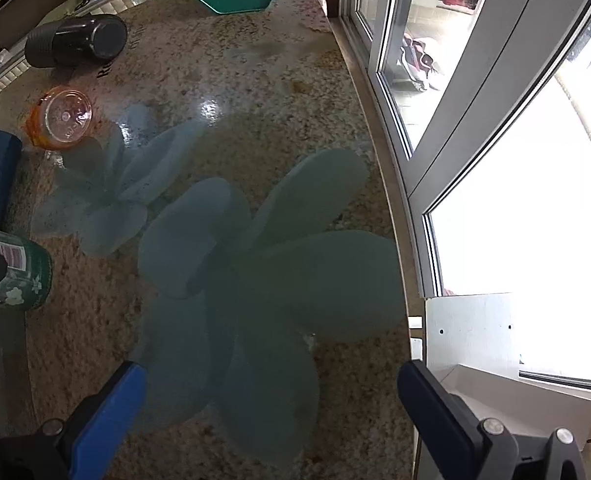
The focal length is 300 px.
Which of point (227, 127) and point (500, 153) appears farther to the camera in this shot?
point (500, 153)

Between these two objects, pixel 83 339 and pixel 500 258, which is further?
pixel 500 258

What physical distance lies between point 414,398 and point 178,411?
159mm

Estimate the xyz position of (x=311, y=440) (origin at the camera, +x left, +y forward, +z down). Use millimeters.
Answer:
(-13, 162, 128)

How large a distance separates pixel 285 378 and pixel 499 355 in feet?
1.33

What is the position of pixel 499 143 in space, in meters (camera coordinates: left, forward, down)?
(-0.400, 0.472, -0.202)

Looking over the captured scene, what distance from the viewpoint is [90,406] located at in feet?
0.21

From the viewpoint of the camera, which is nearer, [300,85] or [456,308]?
[300,85]

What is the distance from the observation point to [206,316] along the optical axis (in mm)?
188

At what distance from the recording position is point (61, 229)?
0.21 m

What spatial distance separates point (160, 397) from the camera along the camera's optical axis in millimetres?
173

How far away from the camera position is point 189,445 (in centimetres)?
16.3

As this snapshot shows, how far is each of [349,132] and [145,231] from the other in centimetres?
17.2

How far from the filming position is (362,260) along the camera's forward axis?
0.633 ft

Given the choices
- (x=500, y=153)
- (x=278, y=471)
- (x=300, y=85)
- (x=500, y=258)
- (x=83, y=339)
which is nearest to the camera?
(x=278, y=471)

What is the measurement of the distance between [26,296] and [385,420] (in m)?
0.29

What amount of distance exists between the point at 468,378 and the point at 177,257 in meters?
0.39

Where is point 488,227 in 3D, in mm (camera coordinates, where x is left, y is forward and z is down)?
(-447, 595, -43)

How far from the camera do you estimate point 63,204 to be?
0.727ft

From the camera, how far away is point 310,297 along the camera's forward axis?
7.41 inches

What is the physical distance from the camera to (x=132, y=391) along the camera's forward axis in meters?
0.09

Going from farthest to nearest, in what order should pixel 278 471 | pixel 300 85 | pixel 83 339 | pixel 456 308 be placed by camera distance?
pixel 456 308, pixel 300 85, pixel 83 339, pixel 278 471

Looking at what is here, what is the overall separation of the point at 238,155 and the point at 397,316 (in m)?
0.16
